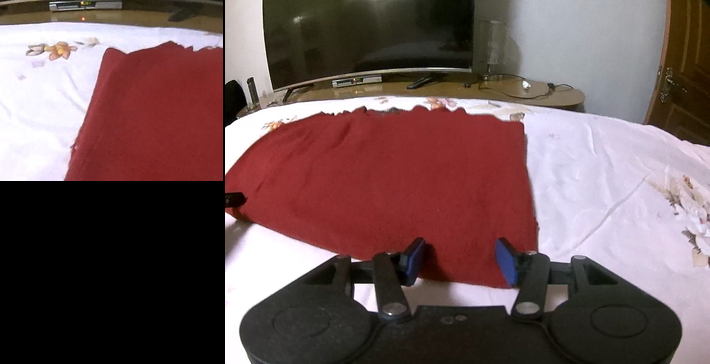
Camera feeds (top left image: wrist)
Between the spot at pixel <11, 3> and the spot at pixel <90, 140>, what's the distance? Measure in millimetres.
Best guess: 934 millimetres.

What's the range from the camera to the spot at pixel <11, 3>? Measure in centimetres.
Depth: 94.3 centimetres.

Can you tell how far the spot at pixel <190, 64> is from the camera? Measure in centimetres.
It's roughly 29.2 centimetres from the lens.

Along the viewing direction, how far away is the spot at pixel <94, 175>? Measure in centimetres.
Approximately 16.1 centimetres.

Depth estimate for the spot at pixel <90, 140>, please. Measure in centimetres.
18.7 centimetres or so.

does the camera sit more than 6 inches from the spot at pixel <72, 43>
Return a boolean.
true

